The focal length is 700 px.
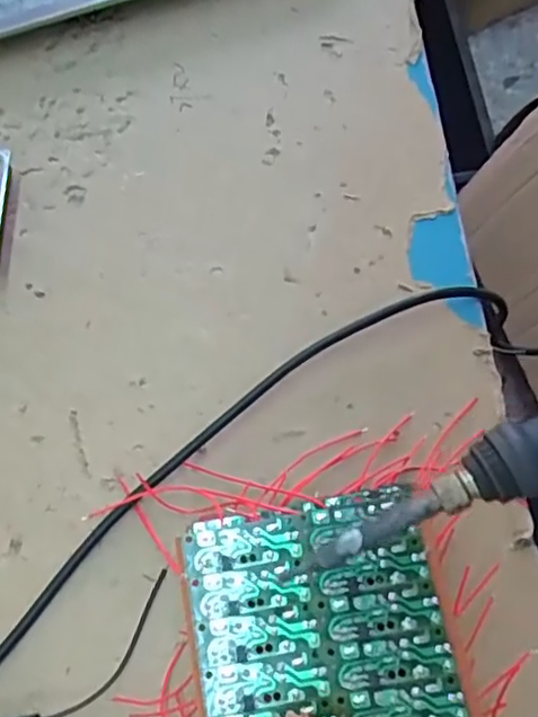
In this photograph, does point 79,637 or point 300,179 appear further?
point 300,179

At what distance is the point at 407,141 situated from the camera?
382 millimetres

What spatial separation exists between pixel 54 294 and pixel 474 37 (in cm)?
121.3

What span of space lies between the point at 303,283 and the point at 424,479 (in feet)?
0.359

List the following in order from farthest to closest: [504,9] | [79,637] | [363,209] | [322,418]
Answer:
1. [504,9]
2. [363,209]
3. [322,418]
4. [79,637]

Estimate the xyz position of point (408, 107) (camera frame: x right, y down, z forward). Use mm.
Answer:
(77, -139, 388)

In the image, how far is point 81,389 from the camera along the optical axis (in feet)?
1.085

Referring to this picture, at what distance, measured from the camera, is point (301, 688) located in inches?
9.99

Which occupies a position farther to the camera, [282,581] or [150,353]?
[150,353]

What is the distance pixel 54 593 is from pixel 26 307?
139 millimetres

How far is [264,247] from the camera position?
1.162 ft

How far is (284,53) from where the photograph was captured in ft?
1.297

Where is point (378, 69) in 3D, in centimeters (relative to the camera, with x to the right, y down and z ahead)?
(6.1, -16.3, 39.2)

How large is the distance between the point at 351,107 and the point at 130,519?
9.71 inches

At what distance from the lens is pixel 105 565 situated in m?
0.303

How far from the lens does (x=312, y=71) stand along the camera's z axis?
1.294 feet

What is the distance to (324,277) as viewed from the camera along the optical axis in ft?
1.144

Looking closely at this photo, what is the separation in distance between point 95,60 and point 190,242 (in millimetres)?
136

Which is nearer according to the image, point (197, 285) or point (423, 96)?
point (197, 285)

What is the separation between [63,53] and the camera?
0.404 meters

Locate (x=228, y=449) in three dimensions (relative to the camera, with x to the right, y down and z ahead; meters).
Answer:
(-0.019, 0.041, 0.319)

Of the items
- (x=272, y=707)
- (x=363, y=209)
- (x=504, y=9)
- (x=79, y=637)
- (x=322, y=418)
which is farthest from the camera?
(x=504, y=9)

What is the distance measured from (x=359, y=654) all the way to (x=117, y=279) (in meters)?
0.205
